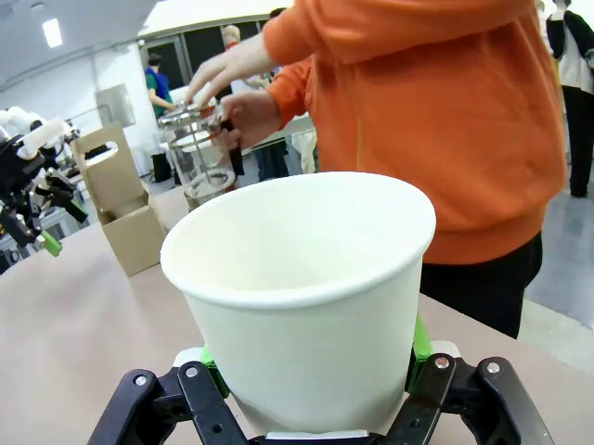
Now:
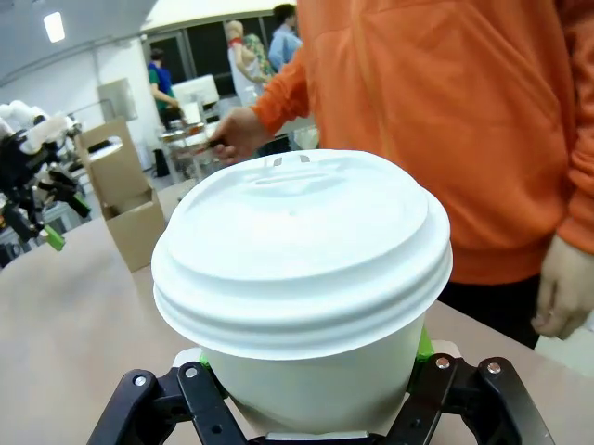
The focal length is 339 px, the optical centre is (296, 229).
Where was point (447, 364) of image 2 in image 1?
on the gripper
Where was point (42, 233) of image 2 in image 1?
[39, 238]
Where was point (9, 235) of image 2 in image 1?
[8, 241]
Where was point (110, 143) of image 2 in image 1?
[107, 148]
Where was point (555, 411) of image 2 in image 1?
[552, 411]
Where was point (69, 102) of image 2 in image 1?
[67, 108]
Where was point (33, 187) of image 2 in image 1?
[30, 193]
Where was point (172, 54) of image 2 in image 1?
[169, 59]
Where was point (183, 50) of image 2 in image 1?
[180, 55]
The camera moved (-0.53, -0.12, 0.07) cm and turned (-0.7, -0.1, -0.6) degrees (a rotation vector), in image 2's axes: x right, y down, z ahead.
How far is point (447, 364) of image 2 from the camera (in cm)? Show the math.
Match in image 1: it moves with the camera, so can't triangulate
Depth: about 9.5 cm
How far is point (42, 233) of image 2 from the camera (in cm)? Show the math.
Match in image 1: (39, 238)
Lens distortion: too large to triangulate
Depth: about 36.4 cm
